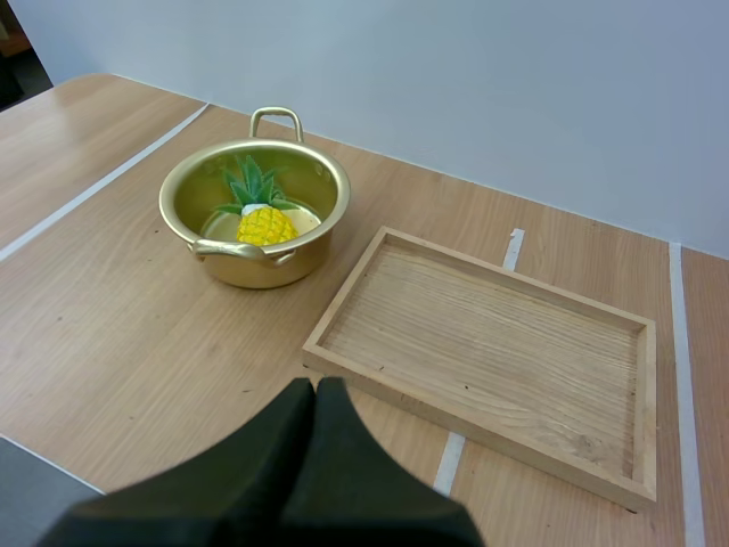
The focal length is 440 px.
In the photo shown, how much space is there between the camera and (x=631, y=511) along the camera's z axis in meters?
0.299

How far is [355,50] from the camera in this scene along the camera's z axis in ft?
1.583

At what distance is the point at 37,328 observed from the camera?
1.197 feet

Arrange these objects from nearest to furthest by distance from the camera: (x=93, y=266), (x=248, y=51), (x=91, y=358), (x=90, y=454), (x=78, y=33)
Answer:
(x=90, y=454) < (x=91, y=358) < (x=93, y=266) < (x=248, y=51) < (x=78, y=33)

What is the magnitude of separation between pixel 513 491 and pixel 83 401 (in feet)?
1.045

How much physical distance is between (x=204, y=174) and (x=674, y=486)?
0.468 meters

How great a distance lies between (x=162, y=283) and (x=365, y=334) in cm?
19.5

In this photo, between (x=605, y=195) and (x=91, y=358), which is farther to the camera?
(x=605, y=195)

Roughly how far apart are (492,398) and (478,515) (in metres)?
0.084

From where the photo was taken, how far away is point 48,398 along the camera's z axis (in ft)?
1.071

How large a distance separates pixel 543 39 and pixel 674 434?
0.355 m

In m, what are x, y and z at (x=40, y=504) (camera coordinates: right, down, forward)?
(-0.207, 0.143, 0.277)

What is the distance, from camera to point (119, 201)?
0.475 meters

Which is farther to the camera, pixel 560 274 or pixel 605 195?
pixel 605 195

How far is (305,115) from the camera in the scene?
0.571 m

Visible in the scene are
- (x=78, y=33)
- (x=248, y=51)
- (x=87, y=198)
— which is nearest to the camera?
(x=87, y=198)

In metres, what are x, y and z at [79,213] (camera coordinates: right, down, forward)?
(-0.302, -0.067, 0.459)

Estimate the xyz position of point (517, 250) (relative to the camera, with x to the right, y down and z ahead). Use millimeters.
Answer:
(158, -29, 464)

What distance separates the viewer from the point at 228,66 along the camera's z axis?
1.857 ft

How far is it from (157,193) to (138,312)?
0.167 meters

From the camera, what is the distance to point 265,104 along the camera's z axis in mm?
583

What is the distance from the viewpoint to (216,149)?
432mm

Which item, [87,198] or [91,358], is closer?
[91,358]
